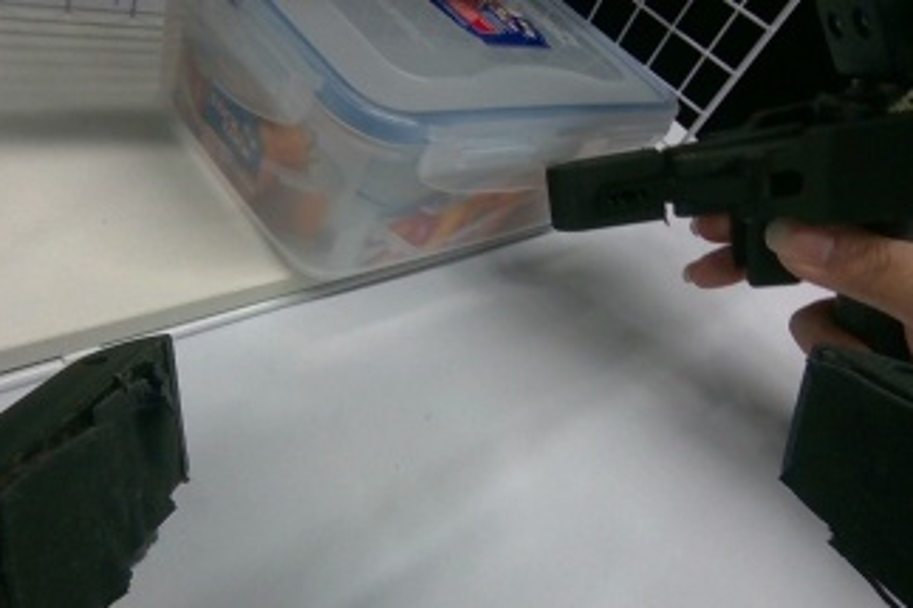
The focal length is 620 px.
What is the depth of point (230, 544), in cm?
15.5
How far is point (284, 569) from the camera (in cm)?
15.6
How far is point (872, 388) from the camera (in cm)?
7.4
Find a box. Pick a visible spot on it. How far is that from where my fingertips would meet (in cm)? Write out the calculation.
Where the fingertips would meet: pixel (479, 380), depth ≈ 11.4 cm
Box: pixel (383, 117), depth ≈ 16.6 cm
Ahead = object depth - fingertip depth = 16.6 - 11.4 = 5.2 cm
Right of the fingertips ≈ -2.2 cm
Down from the fingertips ≈ -6.8 cm
Distance = √(ahead² + right² + down²) = √(5.2² + (-2.2)² + (-6.8)²) = 8.8 cm
